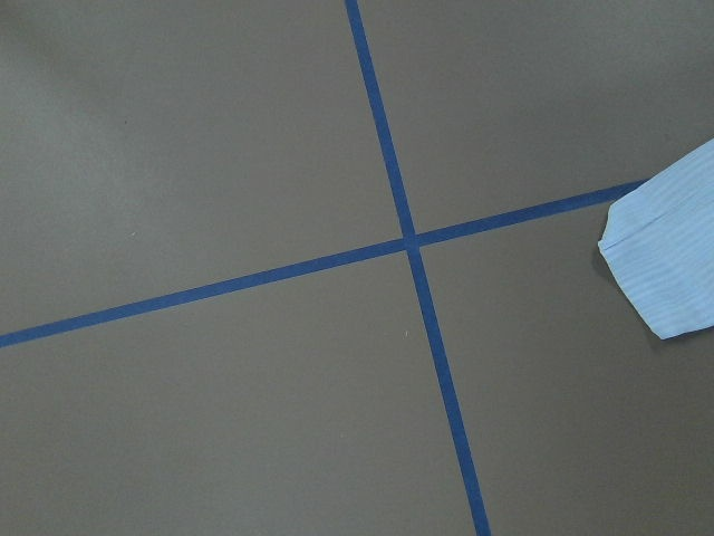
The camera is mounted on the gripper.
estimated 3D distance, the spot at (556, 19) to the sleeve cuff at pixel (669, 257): 20.3 cm.
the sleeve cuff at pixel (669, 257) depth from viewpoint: 37.3 cm.
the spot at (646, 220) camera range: 37.8 cm.
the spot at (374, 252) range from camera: 39.9 cm.
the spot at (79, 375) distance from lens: 41.1 cm.
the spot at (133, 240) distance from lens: 42.0 cm.
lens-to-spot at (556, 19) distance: 40.6 cm.
